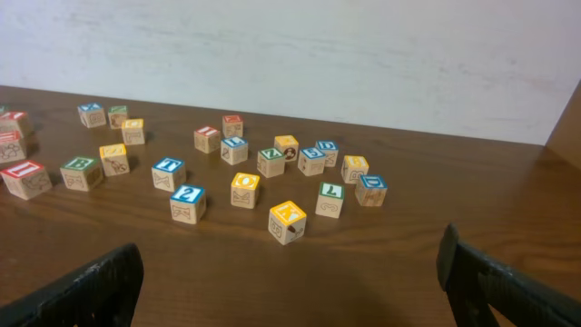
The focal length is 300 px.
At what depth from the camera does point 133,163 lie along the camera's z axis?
1.372ft

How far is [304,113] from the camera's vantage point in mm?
617

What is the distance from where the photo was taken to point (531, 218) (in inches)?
15.78

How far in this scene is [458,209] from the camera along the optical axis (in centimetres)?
40.4

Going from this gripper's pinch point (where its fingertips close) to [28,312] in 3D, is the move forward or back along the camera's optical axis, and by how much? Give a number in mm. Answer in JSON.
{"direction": "back", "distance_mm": 36}

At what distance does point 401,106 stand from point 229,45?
1.187 ft

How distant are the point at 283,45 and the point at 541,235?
0.488 meters

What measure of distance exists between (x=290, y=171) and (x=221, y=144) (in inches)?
4.28

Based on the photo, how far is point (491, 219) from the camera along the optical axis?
391 mm

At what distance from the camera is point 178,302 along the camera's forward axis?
0.252m

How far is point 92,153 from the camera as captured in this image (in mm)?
430

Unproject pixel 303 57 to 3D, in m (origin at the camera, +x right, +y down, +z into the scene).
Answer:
(0.030, -0.199, 0.559)

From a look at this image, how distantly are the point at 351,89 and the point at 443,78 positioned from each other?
177 mm

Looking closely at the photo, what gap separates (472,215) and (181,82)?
0.554 m

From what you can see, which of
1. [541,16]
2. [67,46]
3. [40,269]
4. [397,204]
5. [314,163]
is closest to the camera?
[40,269]

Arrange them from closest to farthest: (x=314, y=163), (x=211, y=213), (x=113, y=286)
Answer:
(x=113, y=286)
(x=211, y=213)
(x=314, y=163)

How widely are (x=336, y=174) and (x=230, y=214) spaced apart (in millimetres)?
176

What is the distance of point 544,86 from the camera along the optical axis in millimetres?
570

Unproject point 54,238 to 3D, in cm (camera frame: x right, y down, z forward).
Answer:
(-23.7, 7.7, 29.6)

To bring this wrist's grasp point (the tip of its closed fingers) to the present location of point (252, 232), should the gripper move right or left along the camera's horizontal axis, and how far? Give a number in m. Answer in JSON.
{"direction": "left", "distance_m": 0.039}

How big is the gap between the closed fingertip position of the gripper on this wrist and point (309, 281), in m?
0.205

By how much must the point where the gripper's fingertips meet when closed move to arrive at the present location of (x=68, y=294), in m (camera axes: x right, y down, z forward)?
(-0.049, -0.005, -0.030)

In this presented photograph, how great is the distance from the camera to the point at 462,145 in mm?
581

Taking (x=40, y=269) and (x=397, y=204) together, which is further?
(x=397, y=204)

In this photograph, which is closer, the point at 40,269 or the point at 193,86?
the point at 40,269

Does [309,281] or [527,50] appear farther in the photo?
[527,50]

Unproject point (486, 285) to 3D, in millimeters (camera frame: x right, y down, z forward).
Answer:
(51, 32, 75)
